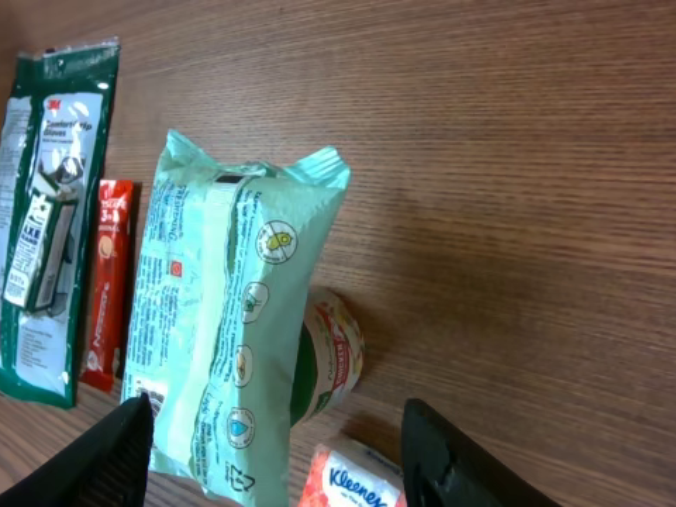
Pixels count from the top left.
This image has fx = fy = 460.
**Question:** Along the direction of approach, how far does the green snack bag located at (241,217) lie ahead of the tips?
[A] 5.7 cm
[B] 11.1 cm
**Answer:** [A] 5.7 cm

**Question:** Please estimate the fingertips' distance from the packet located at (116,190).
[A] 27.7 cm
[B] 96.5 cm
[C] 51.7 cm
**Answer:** [A] 27.7 cm

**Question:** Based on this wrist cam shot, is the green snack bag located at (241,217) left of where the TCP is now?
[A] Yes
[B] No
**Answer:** [A] Yes

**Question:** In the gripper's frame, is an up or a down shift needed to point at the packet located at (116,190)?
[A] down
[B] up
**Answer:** [A] down

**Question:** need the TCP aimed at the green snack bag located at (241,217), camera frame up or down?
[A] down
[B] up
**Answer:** [B] up

